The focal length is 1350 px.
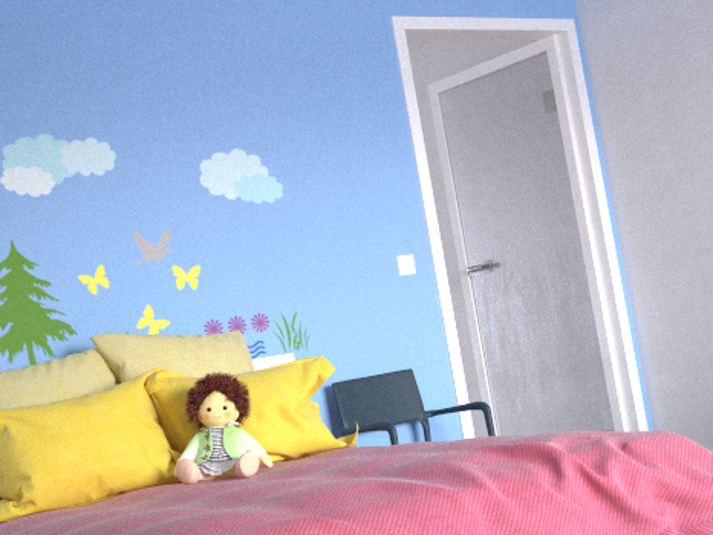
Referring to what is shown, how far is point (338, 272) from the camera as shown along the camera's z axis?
17.5 feet

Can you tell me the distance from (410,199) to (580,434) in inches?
91.2

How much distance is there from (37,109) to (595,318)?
8.91 ft

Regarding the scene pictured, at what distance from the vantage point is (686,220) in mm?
5799

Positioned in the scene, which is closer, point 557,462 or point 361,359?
point 557,462

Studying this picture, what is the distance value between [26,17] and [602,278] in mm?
2790

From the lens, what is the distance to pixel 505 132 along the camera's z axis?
6.54 meters

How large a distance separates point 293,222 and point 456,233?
5.87 ft

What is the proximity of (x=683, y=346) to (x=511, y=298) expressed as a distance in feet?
3.31

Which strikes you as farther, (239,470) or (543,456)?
(239,470)

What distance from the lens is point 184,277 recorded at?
4.97m

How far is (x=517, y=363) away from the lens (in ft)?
21.7

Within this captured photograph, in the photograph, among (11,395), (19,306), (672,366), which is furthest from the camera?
(672,366)

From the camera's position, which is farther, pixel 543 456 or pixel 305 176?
pixel 305 176

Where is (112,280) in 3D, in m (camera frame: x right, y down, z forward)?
(-0.85, 0.04, 4.82)

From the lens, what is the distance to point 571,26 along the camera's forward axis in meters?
6.19

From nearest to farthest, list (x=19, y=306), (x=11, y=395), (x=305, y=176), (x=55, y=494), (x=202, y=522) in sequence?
(x=202, y=522) < (x=55, y=494) < (x=11, y=395) < (x=19, y=306) < (x=305, y=176)

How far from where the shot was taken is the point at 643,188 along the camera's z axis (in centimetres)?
599

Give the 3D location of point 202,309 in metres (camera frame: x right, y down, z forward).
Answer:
(-0.55, 0.15, 4.99)

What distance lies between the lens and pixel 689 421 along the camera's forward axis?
591 cm

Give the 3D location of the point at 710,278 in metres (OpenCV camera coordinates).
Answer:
(1.52, 0.05, 5.72)

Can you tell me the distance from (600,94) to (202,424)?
287 cm

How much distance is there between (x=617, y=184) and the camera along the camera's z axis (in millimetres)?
6127
